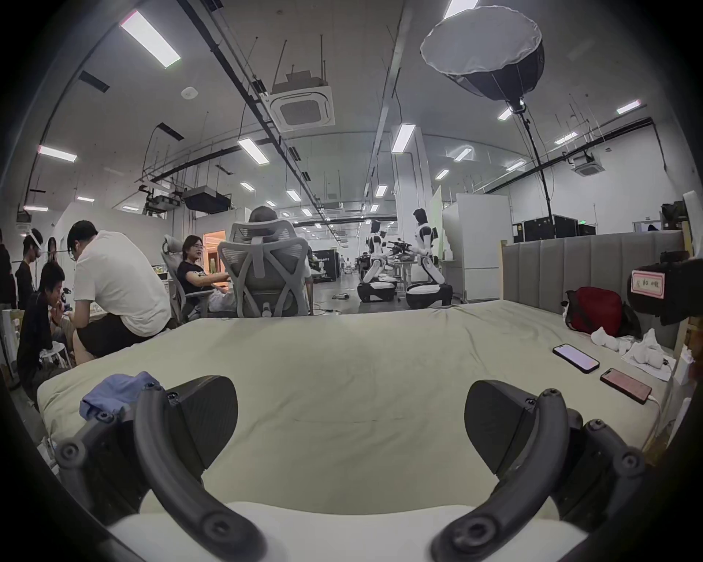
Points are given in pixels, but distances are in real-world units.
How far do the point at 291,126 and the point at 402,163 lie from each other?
392.4 centimetres

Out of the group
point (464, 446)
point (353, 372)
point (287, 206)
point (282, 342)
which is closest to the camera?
point (464, 446)

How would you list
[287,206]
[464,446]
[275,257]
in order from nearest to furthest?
[464,446]
[275,257]
[287,206]

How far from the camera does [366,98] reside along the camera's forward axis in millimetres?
3804

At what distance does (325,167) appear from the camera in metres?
6.879

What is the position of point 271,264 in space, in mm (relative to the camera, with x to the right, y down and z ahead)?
(-424, -89, 1046)

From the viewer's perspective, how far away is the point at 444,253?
11.328 ft

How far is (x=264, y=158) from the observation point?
3.988 meters

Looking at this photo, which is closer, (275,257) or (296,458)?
(296,458)

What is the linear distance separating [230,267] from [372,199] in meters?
7.338

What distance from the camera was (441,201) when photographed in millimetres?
3366

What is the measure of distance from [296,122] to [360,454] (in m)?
3.951

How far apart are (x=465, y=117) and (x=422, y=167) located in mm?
2145

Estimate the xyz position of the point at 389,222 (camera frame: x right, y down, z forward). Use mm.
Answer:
(1382, -2237, 7571)

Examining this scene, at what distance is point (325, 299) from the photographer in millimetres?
4455

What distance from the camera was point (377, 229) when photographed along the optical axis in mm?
3918

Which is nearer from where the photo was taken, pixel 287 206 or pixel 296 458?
pixel 296 458

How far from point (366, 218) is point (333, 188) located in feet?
6.363

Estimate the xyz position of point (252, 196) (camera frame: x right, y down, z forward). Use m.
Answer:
(-3.858, -3.317, 7.084)

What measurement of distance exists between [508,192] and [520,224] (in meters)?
3.984

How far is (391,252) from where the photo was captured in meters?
3.658

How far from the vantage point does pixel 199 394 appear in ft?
0.198

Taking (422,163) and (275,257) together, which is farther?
(422,163)
